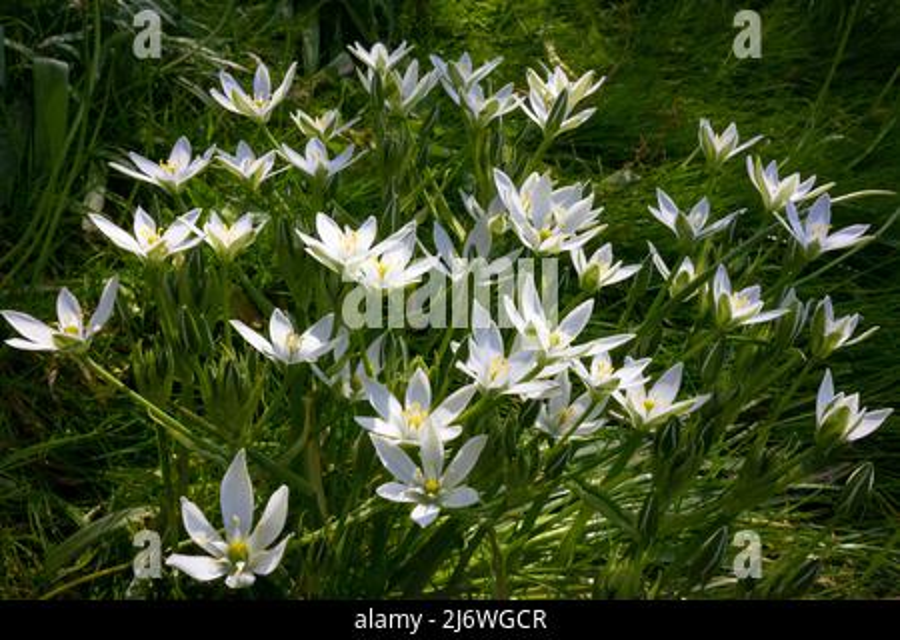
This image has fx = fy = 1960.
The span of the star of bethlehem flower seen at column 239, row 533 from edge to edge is 0.036 m.
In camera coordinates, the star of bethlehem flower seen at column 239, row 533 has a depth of 0.570 m.
